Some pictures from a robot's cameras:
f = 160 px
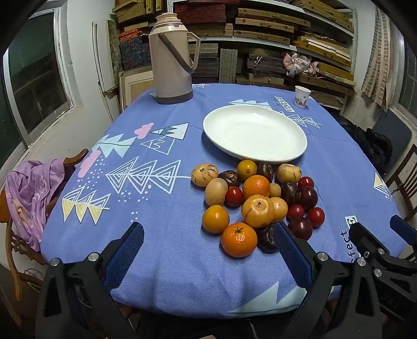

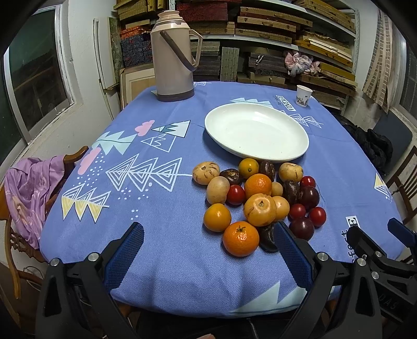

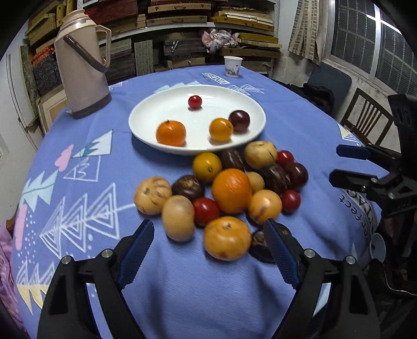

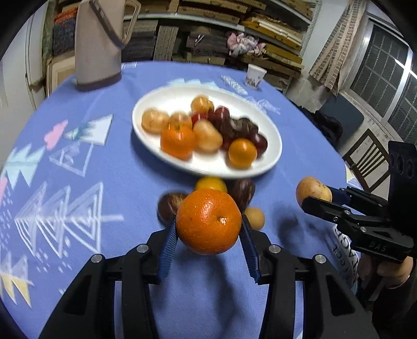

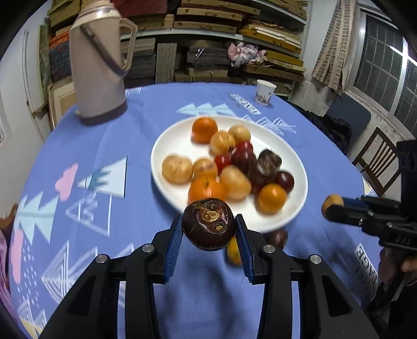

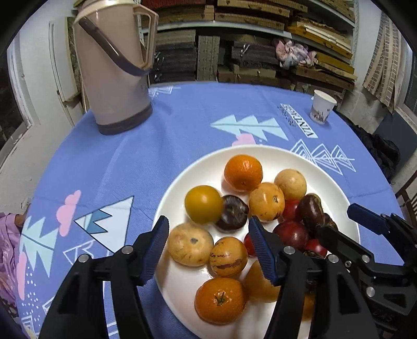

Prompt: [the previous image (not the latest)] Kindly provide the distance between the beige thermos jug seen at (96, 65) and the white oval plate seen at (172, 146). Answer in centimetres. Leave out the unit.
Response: 29.3

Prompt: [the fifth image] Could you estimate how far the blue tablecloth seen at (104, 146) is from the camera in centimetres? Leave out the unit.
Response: 28.4

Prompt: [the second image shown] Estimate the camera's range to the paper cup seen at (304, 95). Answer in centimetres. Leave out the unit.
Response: 51.5

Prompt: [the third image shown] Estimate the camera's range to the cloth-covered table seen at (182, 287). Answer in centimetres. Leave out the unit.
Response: 12.7

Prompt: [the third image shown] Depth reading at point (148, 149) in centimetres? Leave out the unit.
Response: 25.3

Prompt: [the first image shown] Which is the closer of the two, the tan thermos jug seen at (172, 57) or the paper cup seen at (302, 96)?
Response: tan thermos jug

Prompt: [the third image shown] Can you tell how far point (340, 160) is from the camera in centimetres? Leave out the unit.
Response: 24.8

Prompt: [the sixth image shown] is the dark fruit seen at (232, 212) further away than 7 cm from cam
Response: yes

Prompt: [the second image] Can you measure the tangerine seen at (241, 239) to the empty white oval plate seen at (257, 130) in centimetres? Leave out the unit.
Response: 30.0

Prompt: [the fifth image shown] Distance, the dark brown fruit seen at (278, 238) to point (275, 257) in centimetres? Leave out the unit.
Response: 10.3

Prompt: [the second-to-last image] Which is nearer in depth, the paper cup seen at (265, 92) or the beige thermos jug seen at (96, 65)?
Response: beige thermos jug

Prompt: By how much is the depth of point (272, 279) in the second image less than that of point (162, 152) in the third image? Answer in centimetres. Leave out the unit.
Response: 8.4

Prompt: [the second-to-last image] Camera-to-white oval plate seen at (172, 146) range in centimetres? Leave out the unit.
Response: 27.0

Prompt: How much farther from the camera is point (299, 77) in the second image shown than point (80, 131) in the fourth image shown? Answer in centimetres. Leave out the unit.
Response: 88.2

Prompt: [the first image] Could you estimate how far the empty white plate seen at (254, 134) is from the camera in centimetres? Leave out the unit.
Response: 38.4

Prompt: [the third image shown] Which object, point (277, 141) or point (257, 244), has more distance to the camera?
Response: point (277, 141)

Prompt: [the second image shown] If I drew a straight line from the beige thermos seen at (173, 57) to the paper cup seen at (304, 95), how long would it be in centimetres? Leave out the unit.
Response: 52.9

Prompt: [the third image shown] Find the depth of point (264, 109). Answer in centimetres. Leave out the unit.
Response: 35.7

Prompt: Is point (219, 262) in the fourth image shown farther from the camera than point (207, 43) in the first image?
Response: no

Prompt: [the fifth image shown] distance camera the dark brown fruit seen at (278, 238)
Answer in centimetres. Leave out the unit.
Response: 15.7

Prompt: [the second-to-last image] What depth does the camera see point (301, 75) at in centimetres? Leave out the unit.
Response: 123.5

